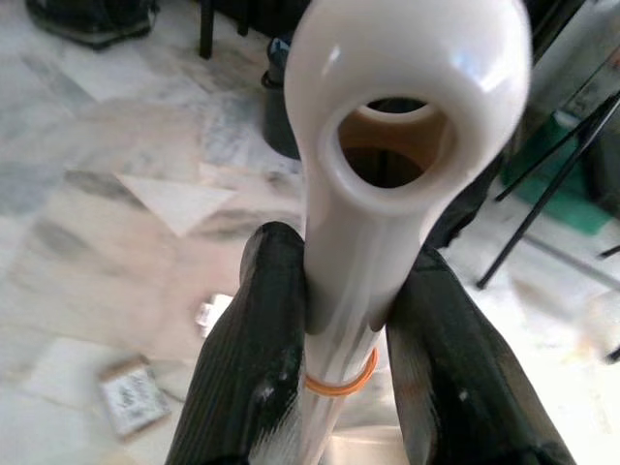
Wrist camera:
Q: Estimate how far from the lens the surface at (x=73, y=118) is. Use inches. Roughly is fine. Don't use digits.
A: Forty-one inches.
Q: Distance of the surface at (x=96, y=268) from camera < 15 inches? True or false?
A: False.
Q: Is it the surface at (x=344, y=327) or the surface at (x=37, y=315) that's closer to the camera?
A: The surface at (x=344, y=327).
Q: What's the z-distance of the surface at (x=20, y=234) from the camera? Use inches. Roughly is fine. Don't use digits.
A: Thirty-three inches.
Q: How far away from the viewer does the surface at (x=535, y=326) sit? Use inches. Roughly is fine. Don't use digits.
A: Forty-one inches.
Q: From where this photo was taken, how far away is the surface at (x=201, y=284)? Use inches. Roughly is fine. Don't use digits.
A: Thirty-four inches.
